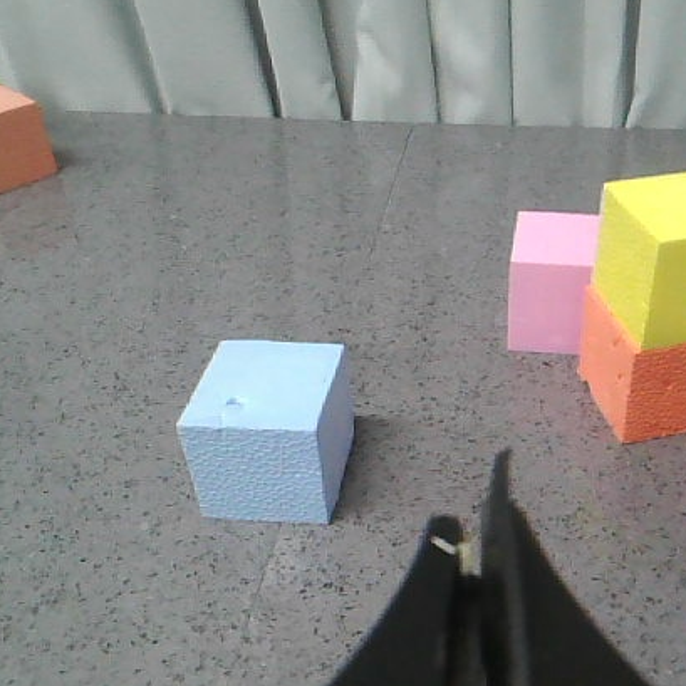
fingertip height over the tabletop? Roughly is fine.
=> The tips are 20 cm up.
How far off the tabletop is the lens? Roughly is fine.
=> It's 29 cm up.
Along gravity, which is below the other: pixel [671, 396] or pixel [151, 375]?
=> It's pixel [151, 375].
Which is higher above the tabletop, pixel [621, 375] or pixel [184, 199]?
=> It's pixel [621, 375].
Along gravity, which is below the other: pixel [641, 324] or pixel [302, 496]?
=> Pixel [302, 496] is lower.
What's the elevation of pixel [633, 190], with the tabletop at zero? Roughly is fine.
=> It's 12 cm up.
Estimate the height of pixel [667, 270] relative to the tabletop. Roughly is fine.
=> Its height is 10 cm.
